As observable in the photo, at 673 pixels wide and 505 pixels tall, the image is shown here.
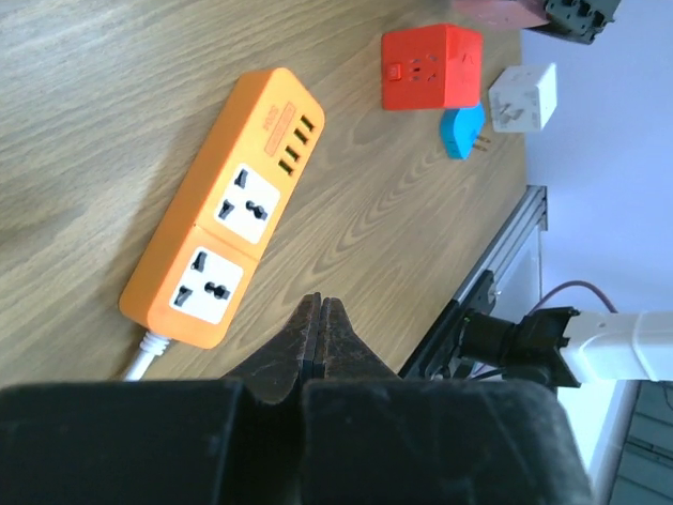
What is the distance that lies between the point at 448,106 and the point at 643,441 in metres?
2.547

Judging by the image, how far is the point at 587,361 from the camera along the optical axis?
421 mm

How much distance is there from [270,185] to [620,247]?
2.247 feet

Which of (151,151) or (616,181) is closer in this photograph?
(151,151)

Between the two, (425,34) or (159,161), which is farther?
(425,34)

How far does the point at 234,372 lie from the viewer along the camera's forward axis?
0.272 ft

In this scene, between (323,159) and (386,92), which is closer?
(323,159)

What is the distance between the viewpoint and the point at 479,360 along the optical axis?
0.517 metres

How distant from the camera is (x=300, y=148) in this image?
249mm

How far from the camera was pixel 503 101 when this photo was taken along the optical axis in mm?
498

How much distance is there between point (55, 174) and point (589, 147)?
672 mm

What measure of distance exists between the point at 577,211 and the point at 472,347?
1.144 ft

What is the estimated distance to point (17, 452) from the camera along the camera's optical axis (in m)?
0.030

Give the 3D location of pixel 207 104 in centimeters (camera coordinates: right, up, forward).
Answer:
(-7.2, 8.3, 23.4)

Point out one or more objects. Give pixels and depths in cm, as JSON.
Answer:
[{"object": "orange power strip", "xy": [231, 209], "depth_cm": 22.2}]

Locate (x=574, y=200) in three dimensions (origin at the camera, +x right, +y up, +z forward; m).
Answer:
(0.394, 0.086, 0.687)

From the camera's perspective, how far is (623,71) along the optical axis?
0.533 m

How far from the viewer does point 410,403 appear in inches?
1.28
